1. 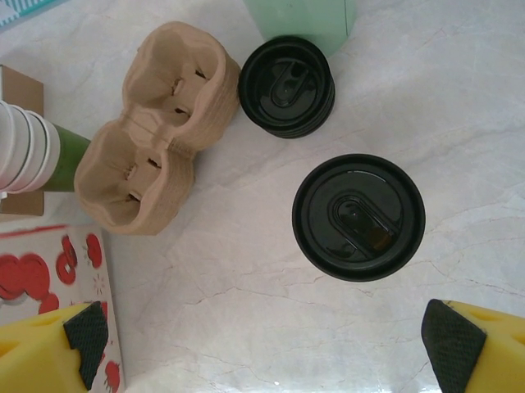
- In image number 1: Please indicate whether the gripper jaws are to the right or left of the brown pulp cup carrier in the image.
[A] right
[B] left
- [A]
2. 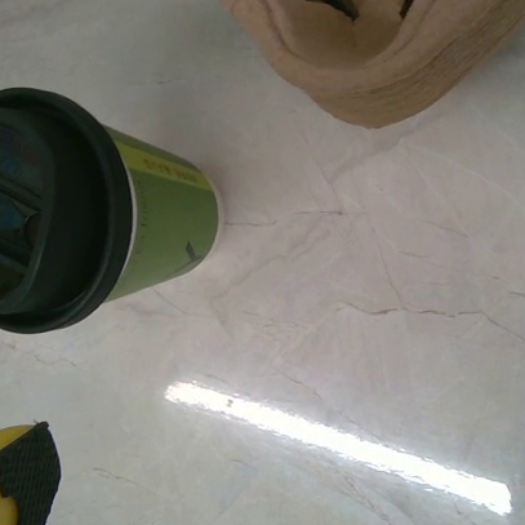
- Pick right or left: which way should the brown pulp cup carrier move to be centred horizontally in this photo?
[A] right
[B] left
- [B]
